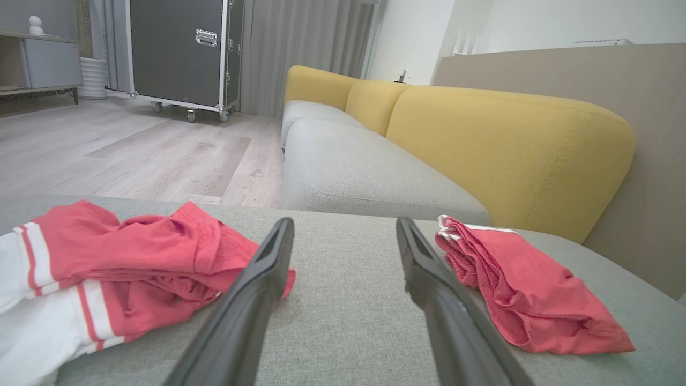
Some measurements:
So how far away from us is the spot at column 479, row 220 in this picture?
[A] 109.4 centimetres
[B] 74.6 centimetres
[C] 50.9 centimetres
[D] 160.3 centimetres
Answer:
B
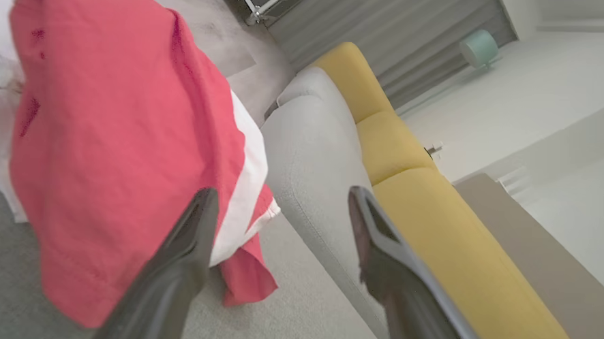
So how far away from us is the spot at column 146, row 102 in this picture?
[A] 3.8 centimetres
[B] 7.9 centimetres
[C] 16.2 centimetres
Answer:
C
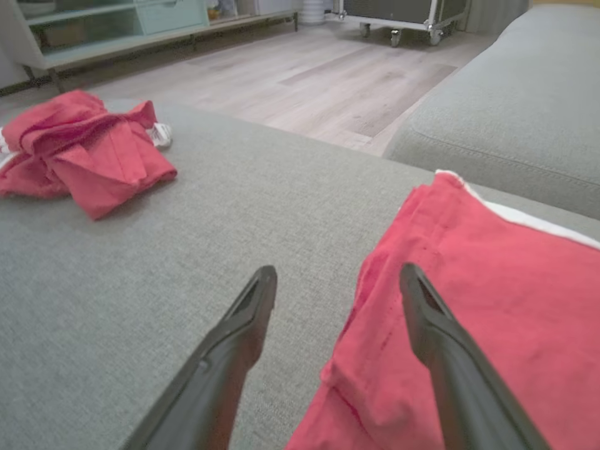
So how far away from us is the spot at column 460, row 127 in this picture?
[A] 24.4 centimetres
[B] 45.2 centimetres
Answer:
B
